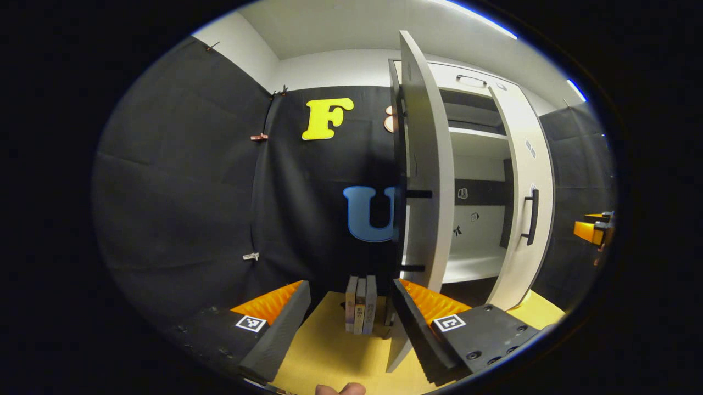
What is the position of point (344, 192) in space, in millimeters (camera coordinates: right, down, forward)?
(-33, -38, 873)

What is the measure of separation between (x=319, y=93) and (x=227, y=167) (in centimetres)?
73.8

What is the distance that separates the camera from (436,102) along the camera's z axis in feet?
0.484

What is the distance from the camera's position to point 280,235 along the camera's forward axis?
86.6cm

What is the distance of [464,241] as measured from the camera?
0.620 m

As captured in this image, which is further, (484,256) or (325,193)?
(325,193)

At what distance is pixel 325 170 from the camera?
2.889ft

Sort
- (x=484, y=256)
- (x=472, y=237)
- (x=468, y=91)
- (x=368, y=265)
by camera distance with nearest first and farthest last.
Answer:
(x=468, y=91), (x=484, y=256), (x=472, y=237), (x=368, y=265)

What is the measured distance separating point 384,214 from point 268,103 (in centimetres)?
102.8

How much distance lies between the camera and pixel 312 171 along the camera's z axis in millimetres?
883

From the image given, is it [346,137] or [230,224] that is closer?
[230,224]

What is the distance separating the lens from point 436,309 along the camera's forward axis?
3.18 inches

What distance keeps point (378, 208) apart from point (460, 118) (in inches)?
24.49

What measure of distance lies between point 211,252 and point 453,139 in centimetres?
101.8

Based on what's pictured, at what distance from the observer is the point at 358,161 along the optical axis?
86.9 cm

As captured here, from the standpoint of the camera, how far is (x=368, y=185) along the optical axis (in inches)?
33.84

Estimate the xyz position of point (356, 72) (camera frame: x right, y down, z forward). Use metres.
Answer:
(0.033, -0.984, 0.893)

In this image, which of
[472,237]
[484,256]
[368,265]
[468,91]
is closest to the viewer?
[468,91]

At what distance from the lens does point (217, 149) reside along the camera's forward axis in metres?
0.565

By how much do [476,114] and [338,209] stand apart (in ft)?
2.685

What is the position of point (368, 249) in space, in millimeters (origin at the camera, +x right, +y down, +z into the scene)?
(89, 290, 855)

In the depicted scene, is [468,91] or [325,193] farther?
[325,193]

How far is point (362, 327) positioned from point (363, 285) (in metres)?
0.204
